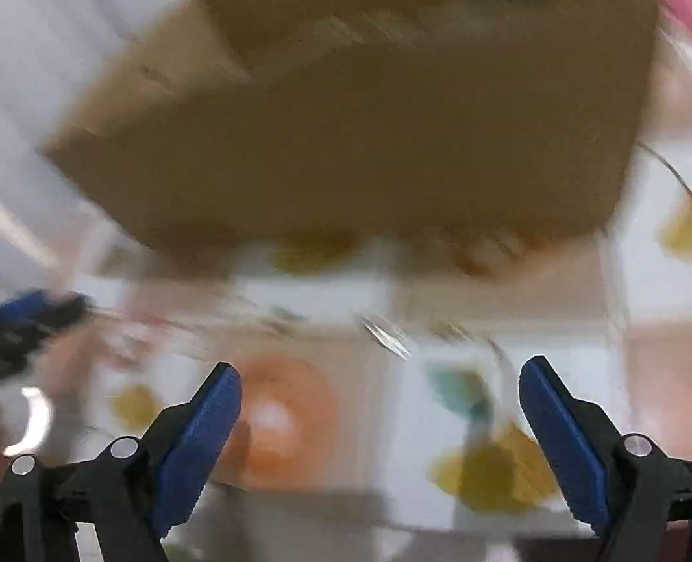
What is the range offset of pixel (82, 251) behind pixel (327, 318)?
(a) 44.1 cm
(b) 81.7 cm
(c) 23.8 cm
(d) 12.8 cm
(d)
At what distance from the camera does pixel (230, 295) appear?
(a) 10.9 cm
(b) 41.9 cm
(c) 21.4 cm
(c)
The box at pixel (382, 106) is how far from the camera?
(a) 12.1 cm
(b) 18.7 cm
(a)
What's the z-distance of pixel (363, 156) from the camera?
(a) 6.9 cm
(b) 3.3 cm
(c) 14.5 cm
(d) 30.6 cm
(c)
